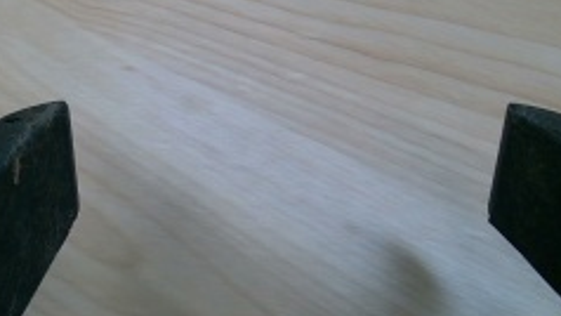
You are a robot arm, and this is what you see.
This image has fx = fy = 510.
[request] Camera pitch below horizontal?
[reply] Approx. 63 deg.
